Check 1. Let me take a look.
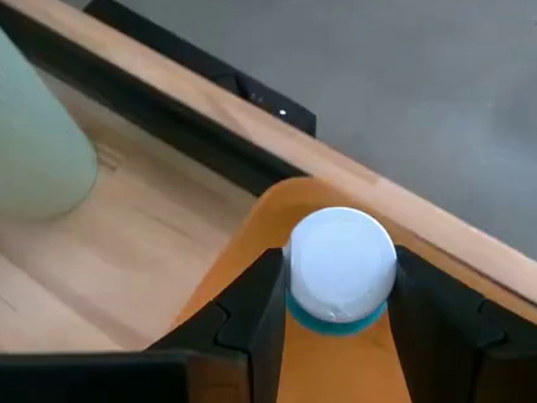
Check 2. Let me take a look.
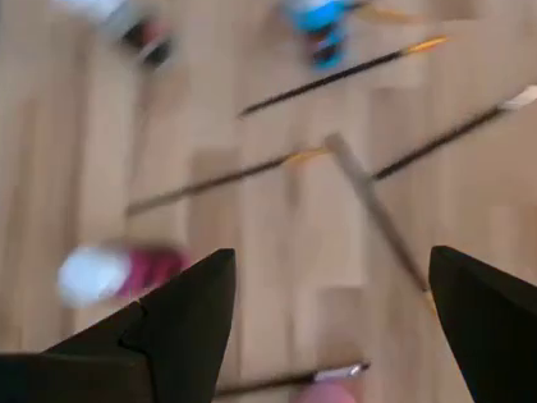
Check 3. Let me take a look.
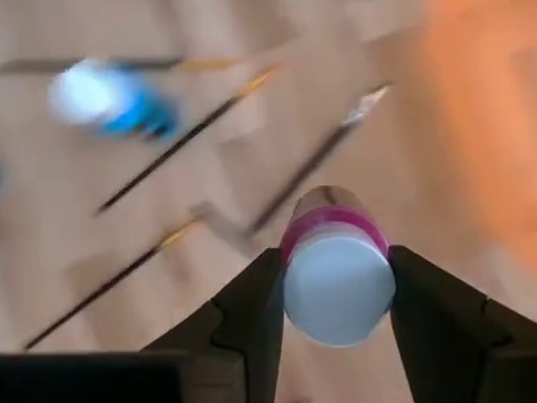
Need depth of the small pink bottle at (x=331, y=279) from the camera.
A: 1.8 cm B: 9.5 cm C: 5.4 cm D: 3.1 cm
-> B
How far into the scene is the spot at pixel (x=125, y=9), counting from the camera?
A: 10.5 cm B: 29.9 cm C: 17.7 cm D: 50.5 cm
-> B
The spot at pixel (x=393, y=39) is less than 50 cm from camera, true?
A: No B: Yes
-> B
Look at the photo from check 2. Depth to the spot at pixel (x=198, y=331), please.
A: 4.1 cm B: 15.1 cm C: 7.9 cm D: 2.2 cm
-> C
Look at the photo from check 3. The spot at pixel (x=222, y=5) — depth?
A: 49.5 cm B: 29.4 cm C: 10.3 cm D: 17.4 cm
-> B
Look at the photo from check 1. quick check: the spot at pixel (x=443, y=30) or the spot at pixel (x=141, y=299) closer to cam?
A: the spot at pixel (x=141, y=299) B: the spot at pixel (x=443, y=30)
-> A
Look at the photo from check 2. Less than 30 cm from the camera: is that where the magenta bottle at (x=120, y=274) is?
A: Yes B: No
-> A
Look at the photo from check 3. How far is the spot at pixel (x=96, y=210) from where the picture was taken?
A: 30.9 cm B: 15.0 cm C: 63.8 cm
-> A
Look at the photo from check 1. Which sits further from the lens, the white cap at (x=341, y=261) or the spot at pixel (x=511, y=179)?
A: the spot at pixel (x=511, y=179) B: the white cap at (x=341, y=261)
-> A
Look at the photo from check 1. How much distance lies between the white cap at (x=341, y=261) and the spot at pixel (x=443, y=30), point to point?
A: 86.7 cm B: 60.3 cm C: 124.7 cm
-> C
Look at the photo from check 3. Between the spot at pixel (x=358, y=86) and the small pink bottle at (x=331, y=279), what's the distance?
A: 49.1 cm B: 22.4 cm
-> B
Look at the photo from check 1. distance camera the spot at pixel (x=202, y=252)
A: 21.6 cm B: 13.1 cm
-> A
